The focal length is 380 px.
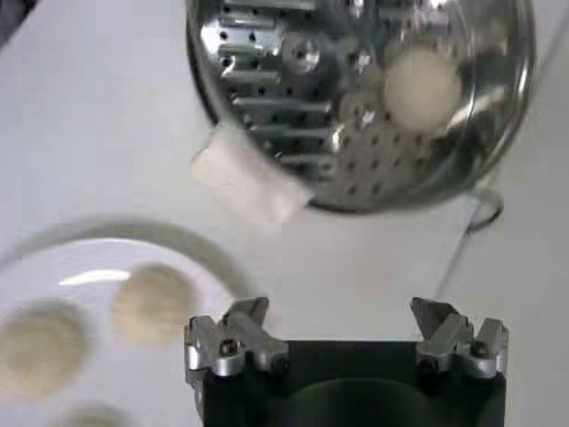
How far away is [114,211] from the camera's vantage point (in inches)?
17.30

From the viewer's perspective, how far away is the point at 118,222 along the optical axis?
1.442 ft

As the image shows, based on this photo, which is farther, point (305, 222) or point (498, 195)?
point (498, 195)

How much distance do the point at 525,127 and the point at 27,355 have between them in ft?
2.274

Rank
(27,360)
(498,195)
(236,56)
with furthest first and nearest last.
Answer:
1. (498,195)
2. (27,360)
3. (236,56)

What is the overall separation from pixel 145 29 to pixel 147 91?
0.073 m

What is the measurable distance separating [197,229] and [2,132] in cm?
21.9

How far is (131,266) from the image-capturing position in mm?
425

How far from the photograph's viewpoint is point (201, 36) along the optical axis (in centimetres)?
32.0

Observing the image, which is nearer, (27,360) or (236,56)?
(236,56)

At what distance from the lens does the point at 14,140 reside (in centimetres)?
42.6

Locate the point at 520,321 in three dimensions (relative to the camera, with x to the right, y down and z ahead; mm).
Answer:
(347, 159, 522)

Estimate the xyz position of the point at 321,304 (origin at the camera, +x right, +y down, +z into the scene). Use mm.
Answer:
(47, 114, 475)

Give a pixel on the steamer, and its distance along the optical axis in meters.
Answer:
(284, 111), 0.354 meters

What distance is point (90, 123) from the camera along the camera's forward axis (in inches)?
17.35

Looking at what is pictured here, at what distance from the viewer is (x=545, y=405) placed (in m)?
0.522

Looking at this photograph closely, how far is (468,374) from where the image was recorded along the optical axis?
0.466ft

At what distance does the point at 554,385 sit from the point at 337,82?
0.549m
